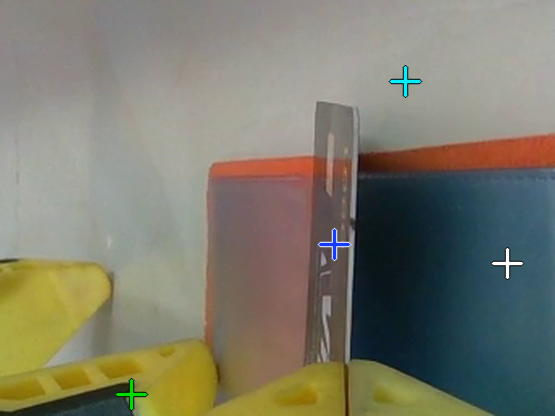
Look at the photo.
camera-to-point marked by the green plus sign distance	0.15 meters
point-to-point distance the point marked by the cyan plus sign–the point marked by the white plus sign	0.05 meters
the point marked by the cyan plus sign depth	0.13 meters
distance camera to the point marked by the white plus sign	0.10 meters
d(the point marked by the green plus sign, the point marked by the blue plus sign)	0.06 meters
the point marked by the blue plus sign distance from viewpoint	0.12 meters
